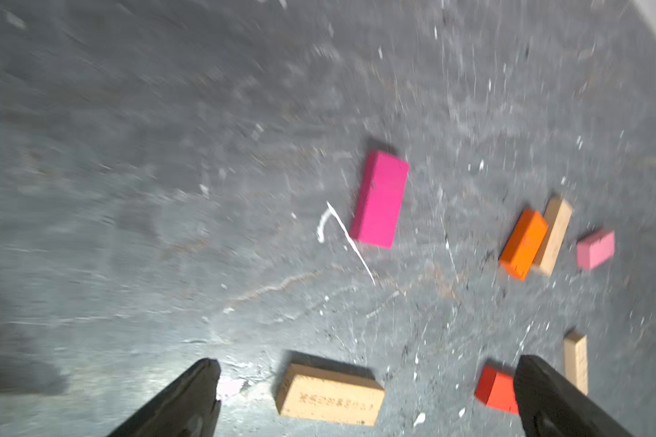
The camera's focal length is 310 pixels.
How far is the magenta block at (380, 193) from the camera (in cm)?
20.8
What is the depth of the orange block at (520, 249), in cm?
30.1
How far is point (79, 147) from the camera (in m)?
0.148
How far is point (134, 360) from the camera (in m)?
0.163
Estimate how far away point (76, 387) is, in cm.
15.2
